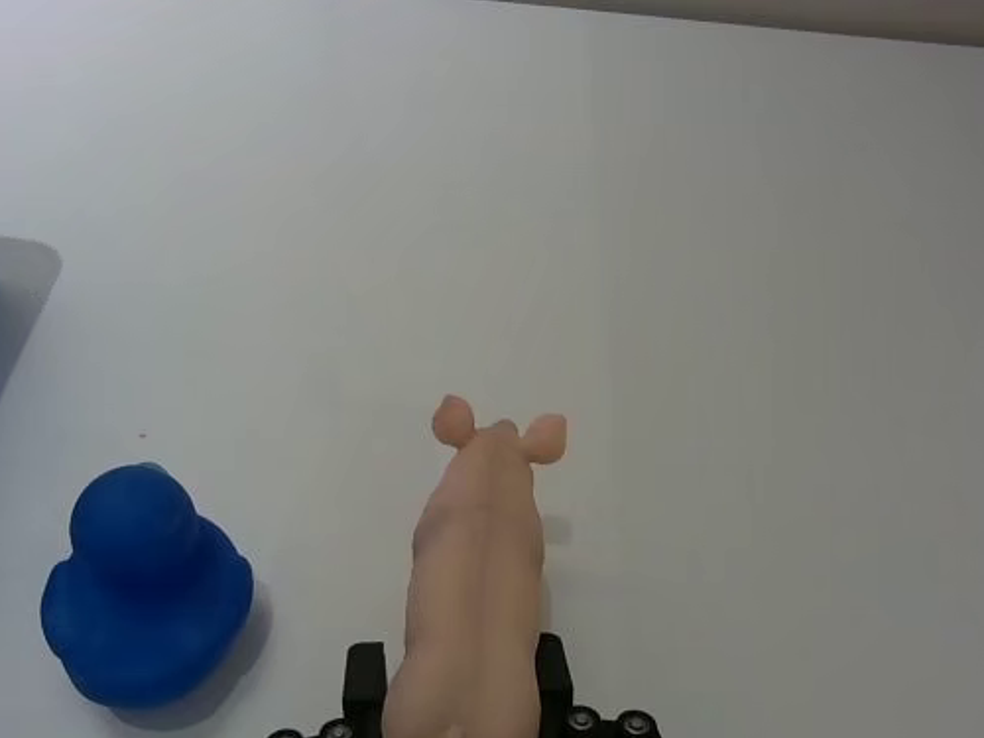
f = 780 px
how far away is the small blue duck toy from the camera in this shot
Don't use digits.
One hundred sixty-eight millimetres.
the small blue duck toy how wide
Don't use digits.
Forty-three millimetres.
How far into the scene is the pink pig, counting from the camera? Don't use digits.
One hundred forty-seven millimetres.
